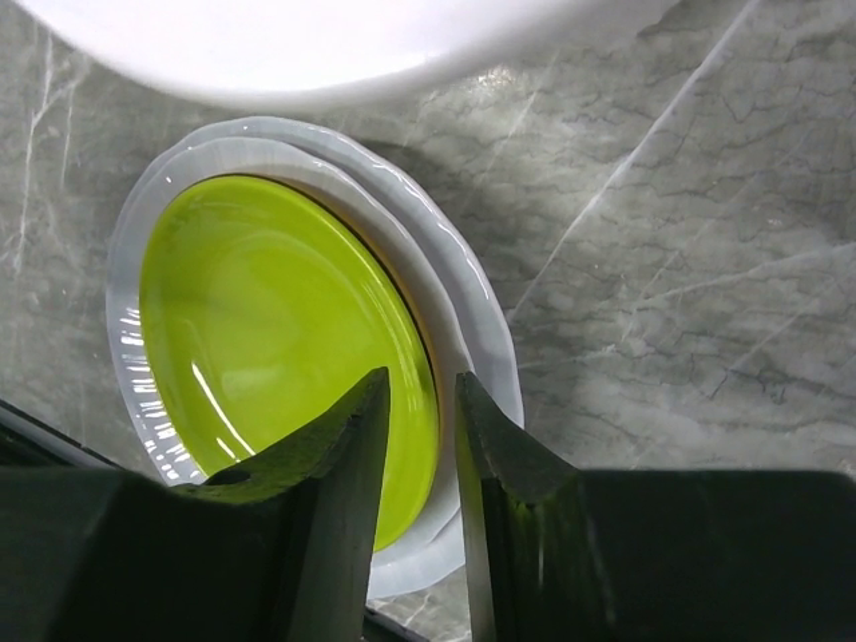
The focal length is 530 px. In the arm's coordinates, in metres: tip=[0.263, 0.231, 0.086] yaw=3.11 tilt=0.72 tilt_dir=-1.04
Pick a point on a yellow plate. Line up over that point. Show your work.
Yellow plate: pixel (269, 308)
Going straight down, the gripper lands at: (455, 356)
Gap right in the image ~ -0.080 m
Gap up in the image ~ 0.005 m
Image right, in the arm's axes = (cos(yaw), sin(yaw)) = (cos(3.11), sin(3.11)) = (-1.000, 0.032)
Image up, in the arm's axes = (-sin(yaw), cos(yaw)) = (-0.032, -1.000)
Move = gap right * image right + gap up * image up = -0.080 * (-1.000, 0.032) + 0.005 * (-0.032, -1.000) = (0.080, -0.008) m
New position = tip + move = (0.263, 0.231) + (0.080, -0.008) = (0.343, 0.223) m
Distance to move = sqrt(0.080**2 + (-0.008)**2) = 0.080 m
Lined up before the move (within 0.02 m)? 0.080 >= 0.02, so no
